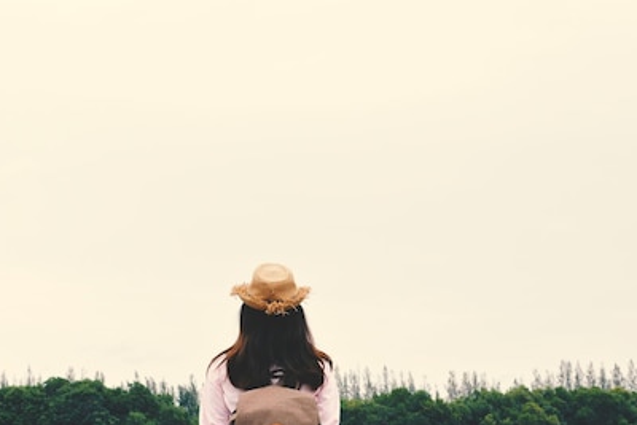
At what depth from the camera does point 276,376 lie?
249 inches

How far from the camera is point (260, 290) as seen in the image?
618cm

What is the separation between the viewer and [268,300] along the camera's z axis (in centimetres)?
619

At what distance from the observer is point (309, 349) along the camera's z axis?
631 cm

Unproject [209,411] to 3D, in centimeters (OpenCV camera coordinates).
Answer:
(-65, 118, 637)

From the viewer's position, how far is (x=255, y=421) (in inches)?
232

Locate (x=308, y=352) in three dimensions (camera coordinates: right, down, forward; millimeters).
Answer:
(-61, 824, 6311)

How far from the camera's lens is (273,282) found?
20.2 feet

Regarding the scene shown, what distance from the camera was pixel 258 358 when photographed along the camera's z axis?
6290mm

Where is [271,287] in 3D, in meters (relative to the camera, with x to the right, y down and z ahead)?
(-0.27, 0.43, 6.16)

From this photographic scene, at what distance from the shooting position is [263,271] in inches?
244

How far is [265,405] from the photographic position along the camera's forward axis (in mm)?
5932
